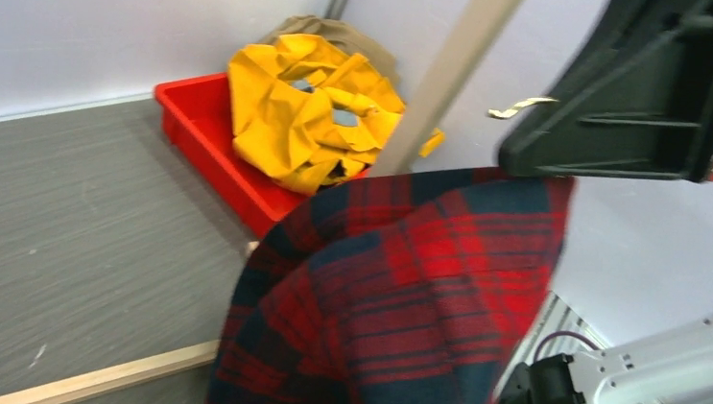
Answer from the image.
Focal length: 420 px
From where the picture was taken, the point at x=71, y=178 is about 430 millimeters away.
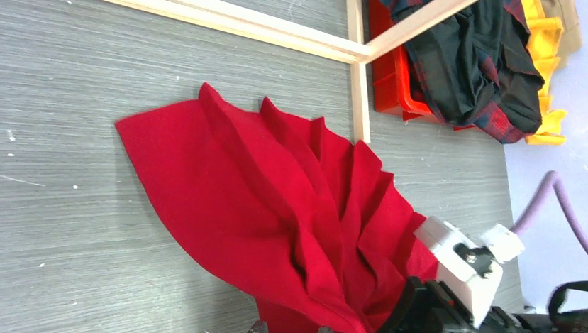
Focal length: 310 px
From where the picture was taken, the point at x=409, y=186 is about 535 millimeters away.
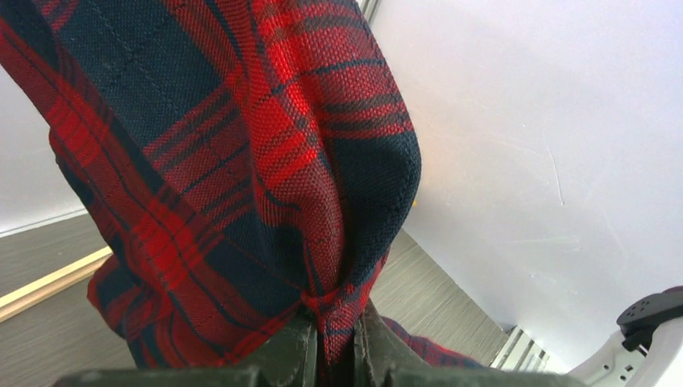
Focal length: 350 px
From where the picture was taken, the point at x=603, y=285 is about 633 millimeters away.
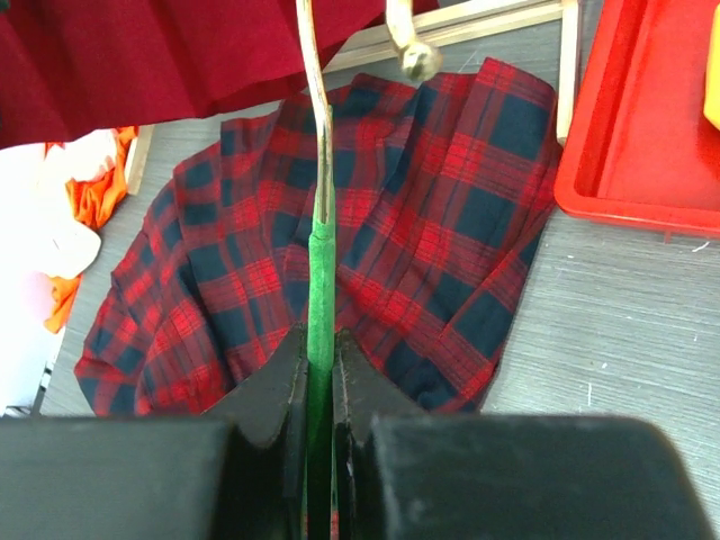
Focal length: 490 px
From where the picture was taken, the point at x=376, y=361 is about 395 millimeters away.
